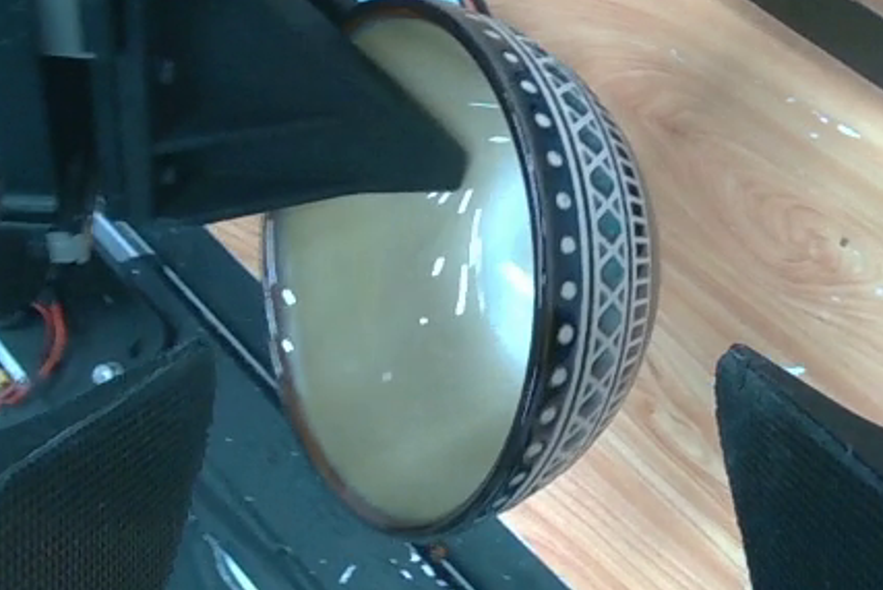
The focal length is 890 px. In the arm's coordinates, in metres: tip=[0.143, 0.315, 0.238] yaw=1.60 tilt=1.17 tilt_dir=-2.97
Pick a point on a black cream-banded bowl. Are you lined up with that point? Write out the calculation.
Black cream-banded bowl: pixel (460, 301)
Going straight down, the gripper lands at: (662, 445)
Gap right in the picture ≈ -0.024 m
Gap up in the picture ≈ 0.025 m
Picture right, in the arm's axes = (cos(yaw), sin(yaw)) = (cos(1.60), sin(1.60)) = (-0.029, 1.000)
Picture up, in the arm's axes = (-sin(yaw), cos(yaw)) = (-1.000, -0.029)
Move = gap right × picture right + gap up × picture up = -0.024 × (-0.029, 1.000) + 0.025 × (-1.000, -0.029) = (-0.024, -0.025) m
New position = tip + move = (0.143, 0.315) + (-0.024, -0.025) = (0.119, 0.290) m
Length of the move = √((-0.024)² + (-0.025)²) = 0.035 m
Lined up (within 0.02 m)? 0.035 ≥ 0.02, so no
